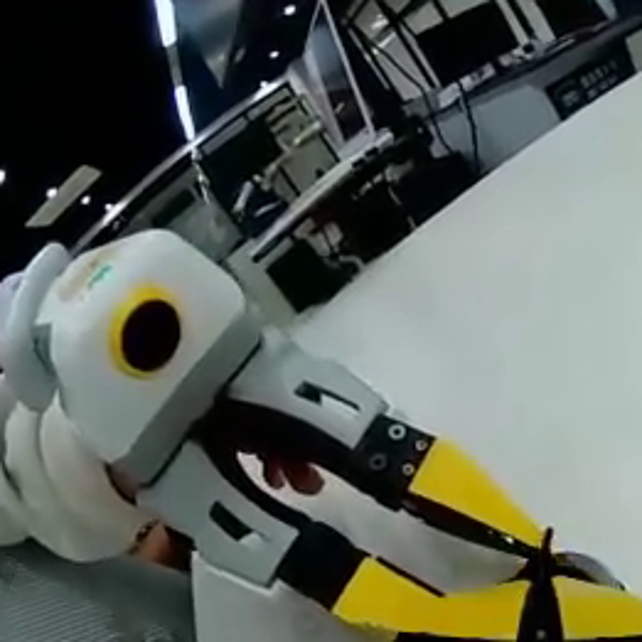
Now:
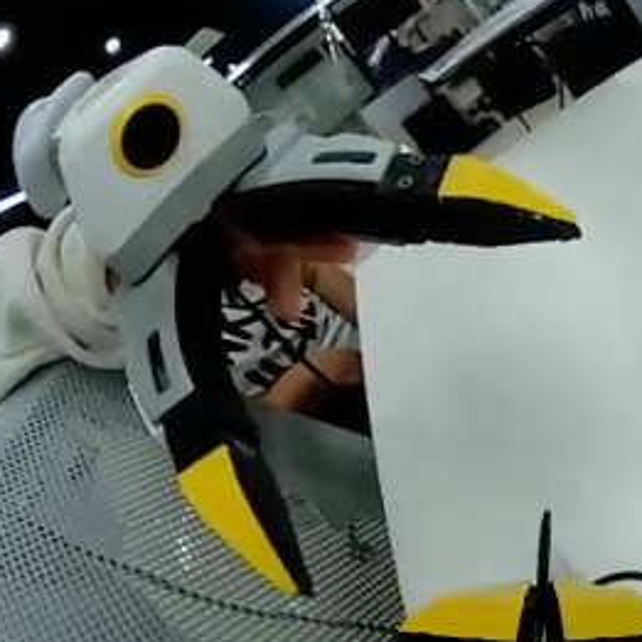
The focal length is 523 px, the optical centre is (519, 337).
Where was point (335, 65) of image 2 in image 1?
[207, 207]
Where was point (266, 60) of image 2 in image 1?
[141, 200]
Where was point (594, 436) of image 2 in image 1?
hidden
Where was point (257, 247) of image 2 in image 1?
moved
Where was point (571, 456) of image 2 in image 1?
hidden
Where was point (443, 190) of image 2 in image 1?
moved
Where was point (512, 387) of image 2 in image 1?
hidden
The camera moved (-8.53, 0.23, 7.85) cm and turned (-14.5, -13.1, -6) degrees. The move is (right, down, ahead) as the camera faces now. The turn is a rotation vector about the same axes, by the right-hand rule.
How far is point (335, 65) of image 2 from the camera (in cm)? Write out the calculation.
Same point in image 1: (207, 207)
Lens distortion: too large to triangulate
Depth ~ 442.0 cm
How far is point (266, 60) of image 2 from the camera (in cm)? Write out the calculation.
Same point in image 1: (141, 200)
Lens distortion: too large to triangulate
Depth ~ 443.3 cm
